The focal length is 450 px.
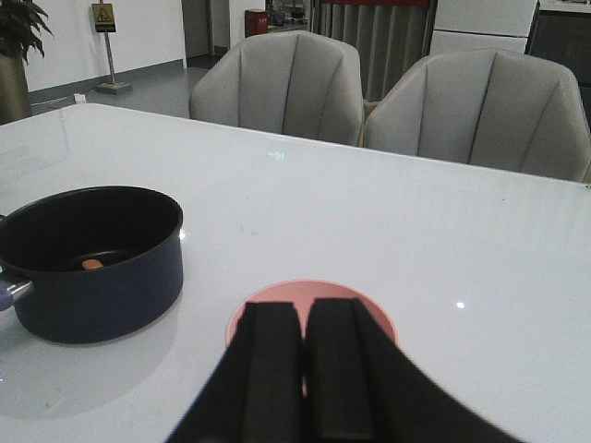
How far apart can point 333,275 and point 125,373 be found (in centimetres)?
24.1

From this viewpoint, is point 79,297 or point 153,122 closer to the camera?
point 79,297

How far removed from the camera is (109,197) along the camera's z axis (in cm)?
52.0

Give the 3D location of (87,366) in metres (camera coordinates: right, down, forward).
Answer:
(-0.176, 0.134, 0.393)

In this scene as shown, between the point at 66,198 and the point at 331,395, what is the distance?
490mm

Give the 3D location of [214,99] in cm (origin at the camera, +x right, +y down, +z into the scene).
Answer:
(-21.2, -30.3, 123.4)

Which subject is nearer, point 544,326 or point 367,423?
point 367,423

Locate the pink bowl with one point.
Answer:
(312, 298)

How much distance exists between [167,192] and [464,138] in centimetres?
74.2

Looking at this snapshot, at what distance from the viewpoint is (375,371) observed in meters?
0.08

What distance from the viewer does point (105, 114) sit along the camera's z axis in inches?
41.73

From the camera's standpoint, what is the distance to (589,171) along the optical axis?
0.91 metres

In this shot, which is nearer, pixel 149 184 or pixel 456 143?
pixel 149 184

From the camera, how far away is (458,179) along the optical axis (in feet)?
2.58

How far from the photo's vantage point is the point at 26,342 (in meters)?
0.41

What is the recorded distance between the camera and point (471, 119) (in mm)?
1095

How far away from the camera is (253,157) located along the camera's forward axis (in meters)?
0.85

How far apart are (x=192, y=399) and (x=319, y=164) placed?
1.754ft
